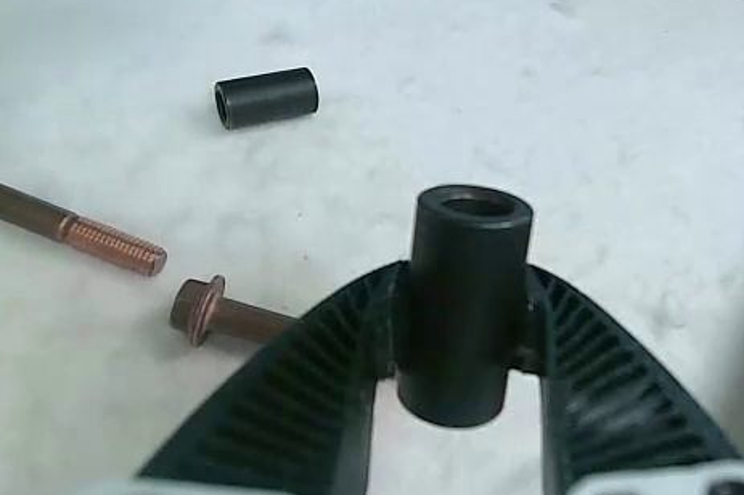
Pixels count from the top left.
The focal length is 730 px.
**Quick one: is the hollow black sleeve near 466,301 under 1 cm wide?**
No.

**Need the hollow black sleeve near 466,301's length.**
The estimate for the length of the hollow black sleeve near 466,301 is 4.2 cm.

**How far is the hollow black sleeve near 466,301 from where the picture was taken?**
The camera sees the hollow black sleeve near 466,301 at a depth of 12.1 cm.

